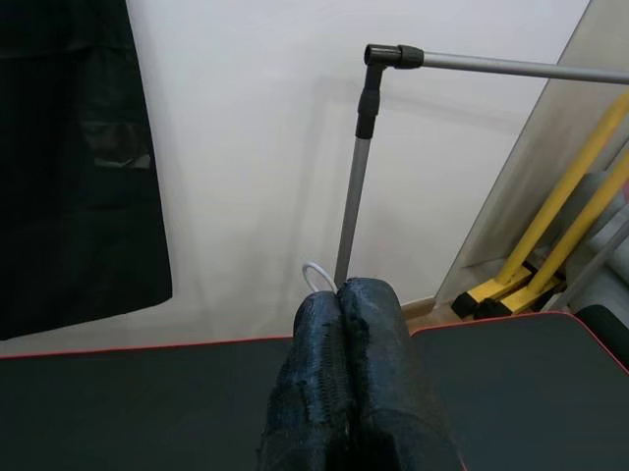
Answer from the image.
**Estimate the distance between the camera and the spot at pixel (582, 181).**
approximately 45.7 in

**depth of the spot at pixel (203, 115)**
approximately 22.2 in

**Check: the spot at pixel (172, 93) nearer than 30 in to camera? Answer yes or no.**
yes

**Hey, which is nearer the camera, the spot at pixel (322, 160) or the spot at pixel (329, 42)?**
the spot at pixel (329, 42)

**Tell me the distance from the viewpoint to the spot at pixel (329, 178).**
approximately 29.2 in

